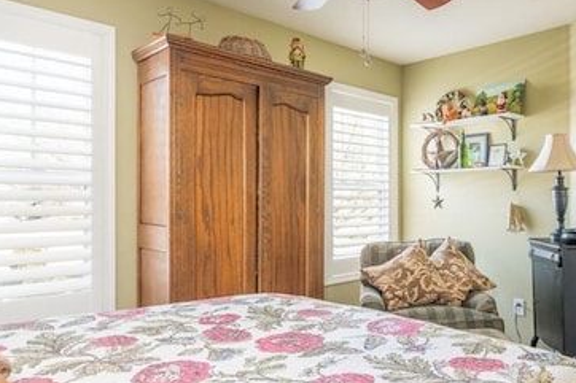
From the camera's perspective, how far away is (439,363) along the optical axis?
1140mm

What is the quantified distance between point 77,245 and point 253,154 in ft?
3.47

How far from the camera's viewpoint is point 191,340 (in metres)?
1.46

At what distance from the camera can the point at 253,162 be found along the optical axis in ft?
9.98

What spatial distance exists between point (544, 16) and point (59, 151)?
312cm

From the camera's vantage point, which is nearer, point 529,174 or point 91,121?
point 91,121

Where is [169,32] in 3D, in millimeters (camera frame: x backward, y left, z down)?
(-3148, 697, -976)

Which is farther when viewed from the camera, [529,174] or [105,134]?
[529,174]

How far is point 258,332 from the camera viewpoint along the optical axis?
1.53 metres

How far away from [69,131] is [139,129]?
1.16 ft

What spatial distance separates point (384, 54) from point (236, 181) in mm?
2020

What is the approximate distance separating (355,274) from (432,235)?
816mm

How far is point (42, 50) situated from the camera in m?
2.72

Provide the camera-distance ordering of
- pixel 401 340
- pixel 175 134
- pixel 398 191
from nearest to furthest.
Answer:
pixel 401 340
pixel 175 134
pixel 398 191

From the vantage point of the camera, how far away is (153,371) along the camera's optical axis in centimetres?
120

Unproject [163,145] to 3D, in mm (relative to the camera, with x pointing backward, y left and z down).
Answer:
(-2795, 652, -251)

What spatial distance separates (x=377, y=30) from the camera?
141 inches

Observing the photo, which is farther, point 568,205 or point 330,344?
point 568,205

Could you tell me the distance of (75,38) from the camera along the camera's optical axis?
2829 millimetres

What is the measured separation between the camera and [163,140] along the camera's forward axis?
2797 millimetres

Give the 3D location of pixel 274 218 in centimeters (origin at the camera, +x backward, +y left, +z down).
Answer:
(-312, 7, 17)

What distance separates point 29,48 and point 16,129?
0.42m

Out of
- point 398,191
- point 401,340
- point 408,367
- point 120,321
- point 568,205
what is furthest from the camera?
point 398,191
